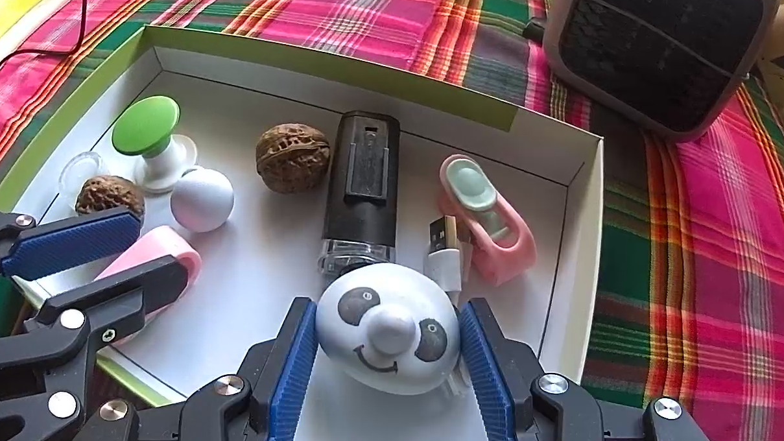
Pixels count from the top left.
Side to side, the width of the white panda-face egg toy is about 4 centimeters.
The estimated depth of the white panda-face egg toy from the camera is 10 centimeters.
